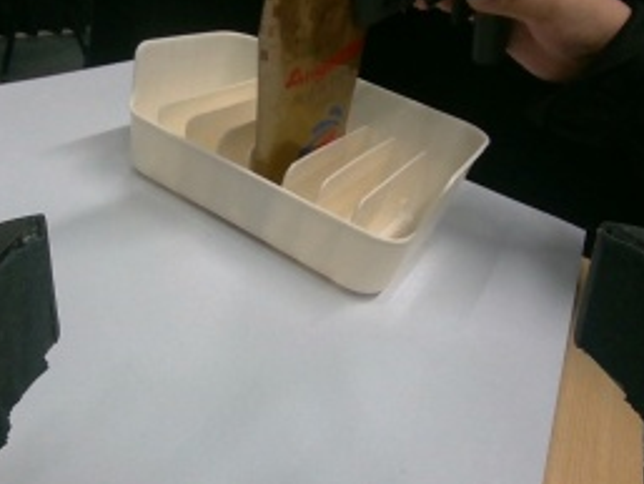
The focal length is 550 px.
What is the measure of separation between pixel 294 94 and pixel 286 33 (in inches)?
1.54

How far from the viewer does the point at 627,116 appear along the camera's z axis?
0.393m

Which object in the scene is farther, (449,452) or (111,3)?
(111,3)

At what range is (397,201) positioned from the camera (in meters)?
0.406

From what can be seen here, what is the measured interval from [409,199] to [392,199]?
4.4 cm

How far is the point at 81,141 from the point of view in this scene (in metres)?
0.414

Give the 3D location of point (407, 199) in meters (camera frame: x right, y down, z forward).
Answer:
(0.065, -0.033, 0.432)

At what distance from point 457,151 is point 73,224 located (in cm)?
27.4

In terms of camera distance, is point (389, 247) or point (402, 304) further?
point (402, 304)

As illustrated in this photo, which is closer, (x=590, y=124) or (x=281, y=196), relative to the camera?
(x=281, y=196)

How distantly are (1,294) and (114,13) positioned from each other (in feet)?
5.216

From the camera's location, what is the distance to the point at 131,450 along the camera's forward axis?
8.67 inches

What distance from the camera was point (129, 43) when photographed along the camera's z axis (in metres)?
1.454

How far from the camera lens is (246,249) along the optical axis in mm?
360

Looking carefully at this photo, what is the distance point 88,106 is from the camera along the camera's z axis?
1.548 ft

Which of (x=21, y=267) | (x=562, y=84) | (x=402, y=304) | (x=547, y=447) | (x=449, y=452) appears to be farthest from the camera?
(x=562, y=84)

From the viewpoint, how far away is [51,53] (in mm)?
2244

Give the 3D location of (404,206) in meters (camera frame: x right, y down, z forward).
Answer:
(0.063, -0.028, 0.432)

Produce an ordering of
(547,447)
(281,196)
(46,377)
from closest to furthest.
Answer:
(46,377), (547,447), (281,196)

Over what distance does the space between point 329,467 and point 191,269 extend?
142 millimetres

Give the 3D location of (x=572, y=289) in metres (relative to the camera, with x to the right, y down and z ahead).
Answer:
(0.191, 0.036, 0.440)

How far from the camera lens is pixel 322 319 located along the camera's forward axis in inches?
12.76

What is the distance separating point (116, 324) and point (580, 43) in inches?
13.64
